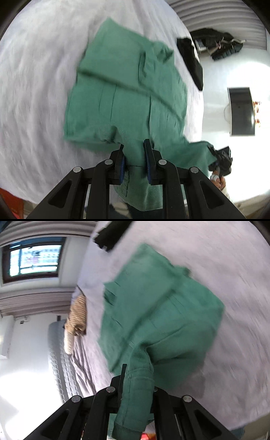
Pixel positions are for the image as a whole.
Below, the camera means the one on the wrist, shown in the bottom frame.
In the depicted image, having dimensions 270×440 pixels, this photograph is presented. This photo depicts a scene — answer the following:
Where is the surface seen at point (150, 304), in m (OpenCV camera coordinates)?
(0.041, -0.069, 0.289)

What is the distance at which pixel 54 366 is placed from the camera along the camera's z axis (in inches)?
47.40

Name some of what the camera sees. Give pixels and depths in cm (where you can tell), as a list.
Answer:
- quilted headboard (59,360): 126.7 cm
- striped tan garment (77,317): 90.7 cm
- window (33,260)

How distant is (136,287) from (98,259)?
56.9 cm

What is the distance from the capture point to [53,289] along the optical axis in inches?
60.08

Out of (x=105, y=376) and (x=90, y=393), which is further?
(x=90, y=393)

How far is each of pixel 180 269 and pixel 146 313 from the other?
148mm

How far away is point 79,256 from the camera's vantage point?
139.0 centimetres

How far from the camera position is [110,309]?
49.7 cm

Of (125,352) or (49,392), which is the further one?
(49,392)

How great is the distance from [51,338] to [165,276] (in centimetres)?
188.7

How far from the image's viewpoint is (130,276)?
356 mm

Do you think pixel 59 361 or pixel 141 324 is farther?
pixel 59 361

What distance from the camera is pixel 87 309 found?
92.3cm

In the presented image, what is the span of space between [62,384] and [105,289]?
132.8cm

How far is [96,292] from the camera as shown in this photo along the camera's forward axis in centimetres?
64.5

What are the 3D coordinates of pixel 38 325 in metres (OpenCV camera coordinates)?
(-1.786, -0.131, 1.515)

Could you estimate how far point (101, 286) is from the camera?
0.588 meters
